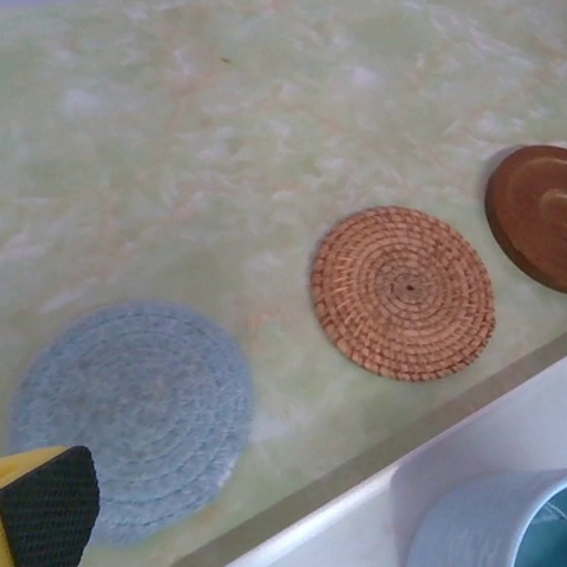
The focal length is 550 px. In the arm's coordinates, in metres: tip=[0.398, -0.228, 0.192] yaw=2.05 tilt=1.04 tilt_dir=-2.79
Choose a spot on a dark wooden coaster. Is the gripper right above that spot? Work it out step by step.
Dark wooden coaster: pixel (564, 218)
Spot straight below the gripper: (271, 525)
Error right in the picture: about 0.174 m
Error up in the picture: about 0.189 m
Picture right, in the arm's axes = (cos(yaw), sin(yaw)) = (cos(2.05), sin(2.05)) = (-0.461, 0.887)
Picture up, in the arm's axes = (-sin(yaw), cos(yaw)) = (-0.887, -0.461)
Move = error right * picture right + error up * picture up = 0.174 * (-0.461, 0.887) + 0.189 * (-0.887, -0.461) = (-0.248, 0.067) m
Target = tip + move = (0.398, -0.228) + (-0.248, 0.067) = (0.150, -0.161) m
Length of the move = sqrt((-0.248)^2 + 0.067^2) = 0.257 m
Lined up (within 0.02 m)? 0.257 >= 0.02, so no
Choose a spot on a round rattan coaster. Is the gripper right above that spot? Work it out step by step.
Round rattan coaster: pixel (403, 291)
Spot straight below the gripper: (271, 525)
Error right in the picture: about 0.062 m
Error up in the picture: about 0.121 m
Picture right, in the arm's axes = (cos(yaw), sin(yaw)) = (cos(2.05), sin(2.05)) = (-0.461, 0.887)
Picture up, in the arm's axes = (-sin(yaw), cos(yaw)) = (-0.887, -0.461)
Move = error right * picture right + error up * picture up = 0.062 * (-0.461, 0.887) + 0.121 * (-0.887, -0.461) = (-0.136, -0.001) m
Target = tip + move = (0.398, -0.228) + (-0.136, -0.001) = (0.262, -0.229) m
Length of the move = sqrt((-0.136)^2 + (-0.001)^2) = 0.136 m
Lined up (within 0.02 m)? 0.136 >= 0.02, so no
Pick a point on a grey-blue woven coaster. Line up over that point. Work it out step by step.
Grey-blue woven coaster: pixel (133, 404)
Spot straight below the gripper: (271, 525)
Error right in the picture: about -0.068 m
Error up in the picture: about 0.047 m
Picture right, in the arm's axes = (cos(yaw), sin(yaw)) = (cos(2.05), sin(2.05)) = (-0.461, 0.887)
Picture up, in the arm's axes = (-sin(yaw), cos(yaw)) = (-0.887, -0.461)
Move = error right * picture right + error up * picture up = -0.068 * (-0.461, 0.887) + 0.047 * (-0.887, -0.461) = (-0.010, -0.082) m
Target = tip + move = (0.398, -0.228) + (-0.010, -0.082) = (0.388, -0.310) m
Length of the move = sqrt((-0.010)^2 + (-0.082)^2) = 0.083 m
Lined up to begin with (within 0.02 m)? 0.083 >= 0.02, so no
